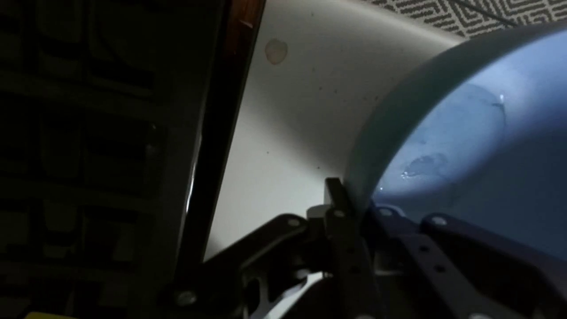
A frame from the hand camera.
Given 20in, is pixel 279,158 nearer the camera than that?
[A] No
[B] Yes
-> [B]
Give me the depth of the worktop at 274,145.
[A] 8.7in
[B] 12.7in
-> [A]
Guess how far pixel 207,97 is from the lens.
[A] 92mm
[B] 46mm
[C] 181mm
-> [C]
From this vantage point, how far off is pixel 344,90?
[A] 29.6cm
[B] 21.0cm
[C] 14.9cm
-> [B]
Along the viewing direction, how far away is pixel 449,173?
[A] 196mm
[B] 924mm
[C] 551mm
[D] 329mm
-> [A]
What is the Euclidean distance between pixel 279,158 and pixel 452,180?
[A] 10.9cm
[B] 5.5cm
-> [A]
